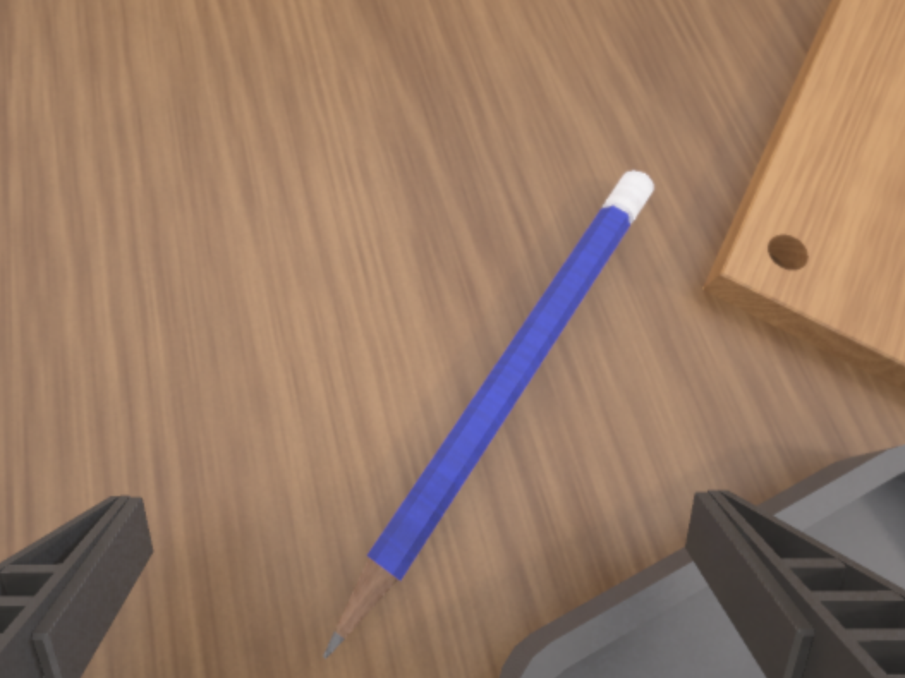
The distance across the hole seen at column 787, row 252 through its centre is 0.009 m.
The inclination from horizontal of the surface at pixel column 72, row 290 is 0°.
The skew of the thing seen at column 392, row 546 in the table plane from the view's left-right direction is 57°.
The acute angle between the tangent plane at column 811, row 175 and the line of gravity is 90°.
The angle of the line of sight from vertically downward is 21°.
